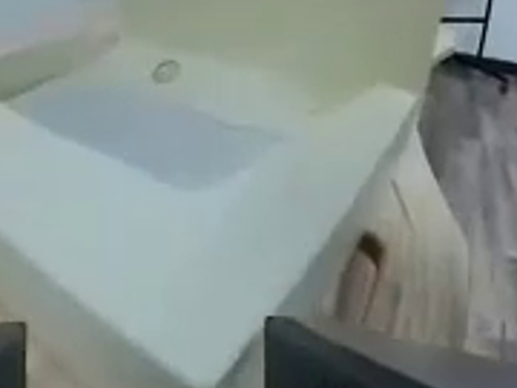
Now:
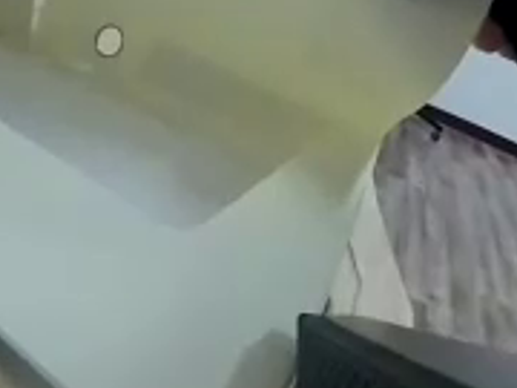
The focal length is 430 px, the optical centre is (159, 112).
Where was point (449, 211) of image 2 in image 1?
out of view
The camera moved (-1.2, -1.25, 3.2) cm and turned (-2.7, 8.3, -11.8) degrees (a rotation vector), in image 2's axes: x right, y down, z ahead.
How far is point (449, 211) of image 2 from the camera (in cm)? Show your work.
Same point in image 1: out of view, so can't triangulate
Depth ≈ 178.4 cm
